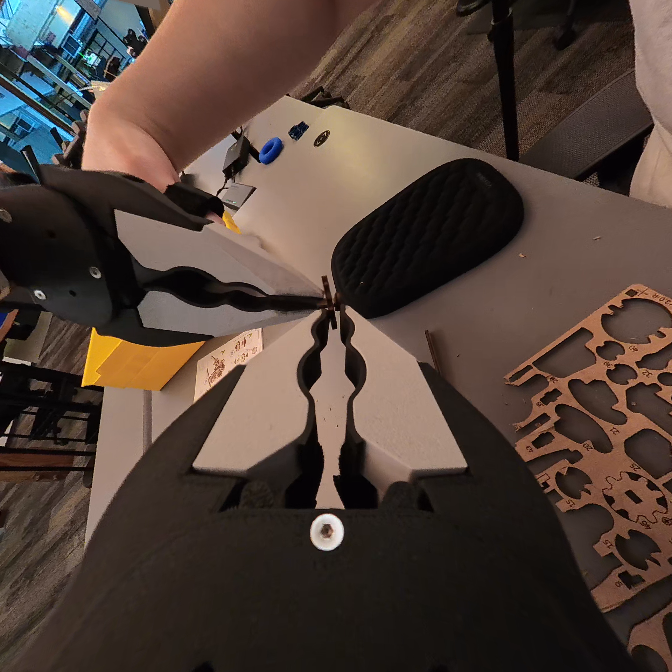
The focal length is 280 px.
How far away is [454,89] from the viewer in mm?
1406

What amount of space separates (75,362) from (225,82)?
4.443m

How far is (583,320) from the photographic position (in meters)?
0.184

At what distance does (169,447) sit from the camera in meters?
0.069

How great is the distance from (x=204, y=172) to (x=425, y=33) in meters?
1.846

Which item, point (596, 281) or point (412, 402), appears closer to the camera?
point (412, 402)

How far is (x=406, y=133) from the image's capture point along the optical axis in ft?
1.214

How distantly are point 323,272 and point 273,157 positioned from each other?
1.527ft

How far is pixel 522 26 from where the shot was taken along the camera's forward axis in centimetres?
130.7

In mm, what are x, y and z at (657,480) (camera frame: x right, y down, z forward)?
(164, 74, 144)

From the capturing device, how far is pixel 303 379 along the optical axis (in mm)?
91

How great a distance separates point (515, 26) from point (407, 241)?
1.894 meters

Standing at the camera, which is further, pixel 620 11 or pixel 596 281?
pixel 620 11

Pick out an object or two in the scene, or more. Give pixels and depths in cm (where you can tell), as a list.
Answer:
- small dark wooden gear (328, 291): 14.8 cm
- printed sheet (229, 360)
- punched-out wooden sheet (600, 418): 16.6 cm
- grey table (527, 291): 21.6 cm
- yellow bin (127, 360): 40.8 cm

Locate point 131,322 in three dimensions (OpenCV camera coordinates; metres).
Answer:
(-0.117, -0.008, 0.161)

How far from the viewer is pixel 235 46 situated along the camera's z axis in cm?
19.5

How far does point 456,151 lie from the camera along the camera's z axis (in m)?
0.308
